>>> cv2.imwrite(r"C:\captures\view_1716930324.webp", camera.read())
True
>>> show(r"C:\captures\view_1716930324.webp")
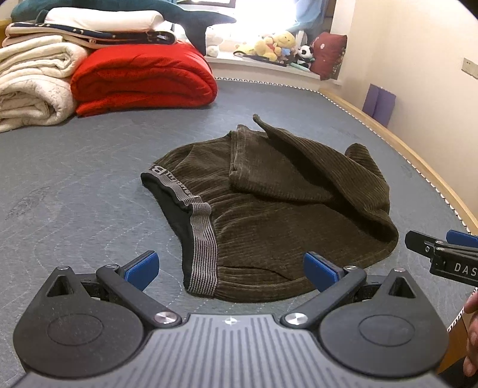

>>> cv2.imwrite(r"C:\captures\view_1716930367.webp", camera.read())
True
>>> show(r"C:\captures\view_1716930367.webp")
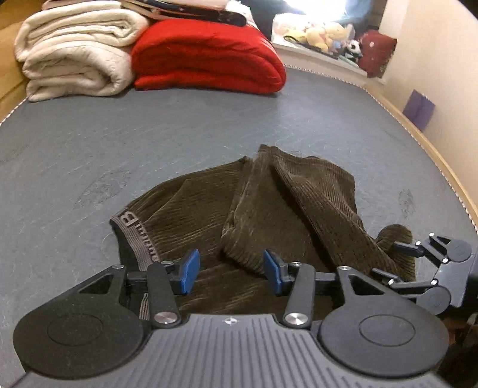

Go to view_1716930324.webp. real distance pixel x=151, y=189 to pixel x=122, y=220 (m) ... 0.095
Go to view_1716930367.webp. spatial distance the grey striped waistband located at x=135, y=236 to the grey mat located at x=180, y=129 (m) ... 0.372
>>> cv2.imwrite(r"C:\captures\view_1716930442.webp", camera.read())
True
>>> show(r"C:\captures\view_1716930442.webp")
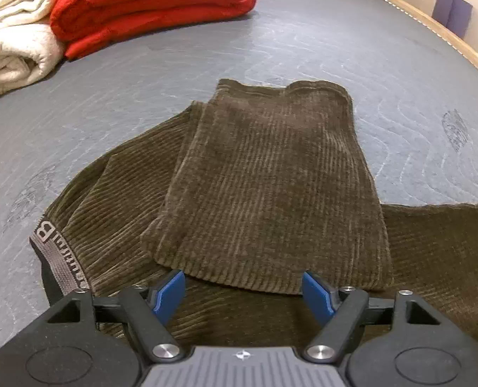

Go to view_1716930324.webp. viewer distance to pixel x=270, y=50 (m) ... 1.465
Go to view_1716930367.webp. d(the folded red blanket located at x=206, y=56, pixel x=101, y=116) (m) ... 0.426
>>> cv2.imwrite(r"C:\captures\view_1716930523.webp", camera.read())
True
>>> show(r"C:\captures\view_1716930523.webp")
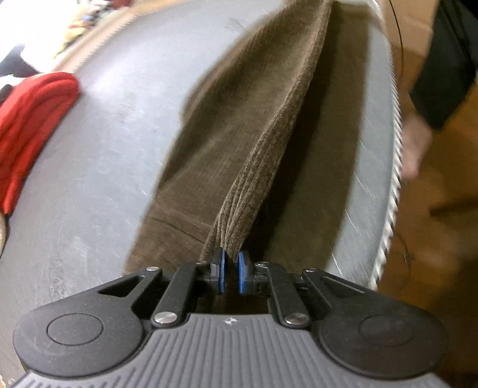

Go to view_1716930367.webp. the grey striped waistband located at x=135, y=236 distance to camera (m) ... 0.340
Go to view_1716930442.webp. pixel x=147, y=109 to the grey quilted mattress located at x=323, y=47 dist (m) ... 0.428
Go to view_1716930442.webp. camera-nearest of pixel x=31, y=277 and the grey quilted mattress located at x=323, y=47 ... pixel x=31, y=277
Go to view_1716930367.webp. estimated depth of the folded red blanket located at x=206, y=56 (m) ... 0.678
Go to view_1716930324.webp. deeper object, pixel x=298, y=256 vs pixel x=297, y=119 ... pixel x=297, y=119
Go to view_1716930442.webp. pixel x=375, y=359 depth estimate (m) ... 0.050
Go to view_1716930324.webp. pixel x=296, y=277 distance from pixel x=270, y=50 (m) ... 1.737
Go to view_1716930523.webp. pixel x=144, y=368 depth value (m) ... 0.041
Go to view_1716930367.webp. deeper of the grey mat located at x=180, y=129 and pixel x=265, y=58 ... pixel x=265, y=58
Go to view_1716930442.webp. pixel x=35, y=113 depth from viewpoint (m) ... 0.509
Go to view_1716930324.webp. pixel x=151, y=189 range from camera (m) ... 0.454
